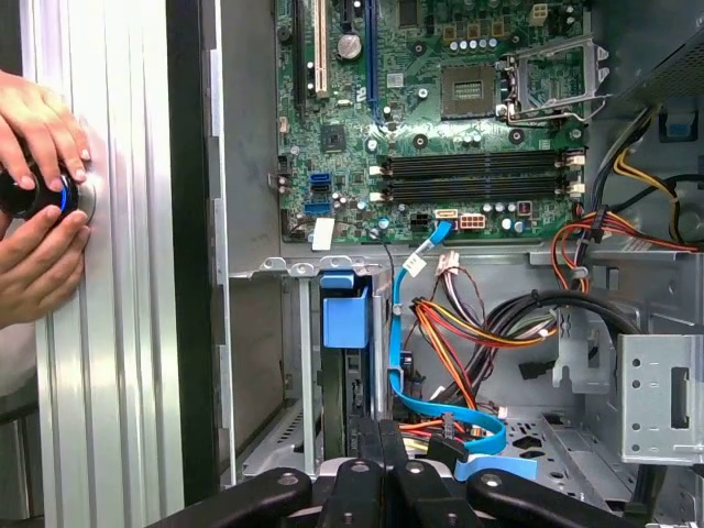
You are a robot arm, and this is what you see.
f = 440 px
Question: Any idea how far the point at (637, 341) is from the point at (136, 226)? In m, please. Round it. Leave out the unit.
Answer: 0.41

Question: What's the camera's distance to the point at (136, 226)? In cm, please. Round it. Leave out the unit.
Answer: 42

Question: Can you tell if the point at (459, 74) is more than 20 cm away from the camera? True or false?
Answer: true

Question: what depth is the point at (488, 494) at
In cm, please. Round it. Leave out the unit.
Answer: 10

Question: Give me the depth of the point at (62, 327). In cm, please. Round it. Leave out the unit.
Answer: 43

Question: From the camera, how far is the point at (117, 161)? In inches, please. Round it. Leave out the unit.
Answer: 17

